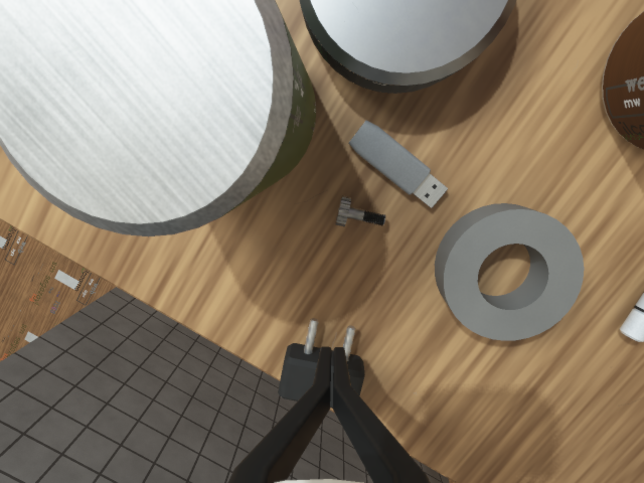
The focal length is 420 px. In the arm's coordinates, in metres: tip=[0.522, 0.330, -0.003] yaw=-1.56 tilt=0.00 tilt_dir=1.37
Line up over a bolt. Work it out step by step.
Bolt: pixel (356, 214)
Spot straight below the gripper: (333, 321)
Gap right in the image ≈ 0.011 m
Gap up in the image ≈ 0.058 m
Image right, in the arm's axes = (cos(yaw), sin(yaw)) = (cos(-1.56), sin(-1.56)) = (0.011, -1.000)
Image up, in the arm's axes = (-sin(yaw), cos(yaw)) = (1.000, 0.011)
Move = gap right · image right + gap up · image up = 0.011 · (0.011, -1.000) + 0.058 · (1.000, 0.011) = (0.058, -0.010) m
Goal = tip + move = (0.522, 0.330) + (0.058, -0.010) = (0.580, 0.320) m
Distance to move = √(0.058² + (-0.010)²) = 0.059 m
Lined up to begin with (within 0.02 m)? 0.059 ≥ 0.02, so no
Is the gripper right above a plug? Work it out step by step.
Plug: pixel (396, 163)
Spot straight below the gripper: (333, 321)
Gap right in the image ≈ 0.028 m
Gap up in the image ≈ 0.083 m
Image right, in the arm's axes = (cos(yaw), sin(yaw)) = (cos(-1.56), sin(-1.56)) = (0.011, -1.000)
Image up, in the arm's axes = (-sin(yaw), cos(yaw)) = (1.000, 0.011)
Move = gap right · image right + gap up · image up = 0.028 · (0.011, -1.000) + 0.083 · (1.000, 0.011) = (0.083, -0.027) m
Goal = tip + move = (0.522, 0.330) + (0.083, -0.027) = (0.605, 0.303) m
Distance to move = √(0.083² + (-0.027)²) = 0.087 m
Lined up (within 0.02 m)? 0.087 ≥ 0.02, so no
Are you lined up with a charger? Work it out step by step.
Charger: pixel (306, 364)
Spot straight below the gripper: (333, 321)
Gap right in the image ≈ -0.012 m
Gap up in the image ≈ -0.015 m
Image right, in the arm's axes = (cos(yaw), sin(yaw)) = (cos(-1.56), sin(-1.56)) = (0.011, -1.000)
Image up, in the arm's axes = (-sin(yaw), cos(yaw)) = (1.000, 0.011)
Move = gap right · image right + gap up · image up = -0.012 · (0.011, -1.000) + (-0.015) · (1.000, 0.011) = (-0.015, 0.012) m
Goal = tip + move = (0.522, 0.330) + (-0.015, 0.012) = (0.507, 0.342) m
Distance to move = √((-0.015)² + 0.012²) = 0.019 m
Lined up (within 0.02 m)? 0.019 < 0.02, so yes
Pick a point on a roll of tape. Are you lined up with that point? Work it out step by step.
Roll of tape: pixel (536, 291)
Spot straight below the gripper: (333, 321)
Gap right in the image ≈ 0.096 m
Gap up in the image ≈ 0.024 m
Image right, in the arm's axes = (cos(yaw), sin(yaw)) = (cos(-1.56), sin(-1.56)) = (0.011, -1.000)
Image up, in the arm's axes = (-sin(yaw), cos(yaw)) = (1.000, 0.011)
Move = gap right · image right + gap up · image up = 0.096 · (0.011, -1.000) + 0.024 · (1.000, 0.011) = (0.025, -0.096) m
Goal = tip + move = (0.522, 0.330) + (0.025, -0.096) = (0.547, 0.234) m
Distance to move = √(0.025² + (-0.096)²) = 0.099 m
Lined up (within 0.02 m)? 0.099 ≥ 0.02, so no
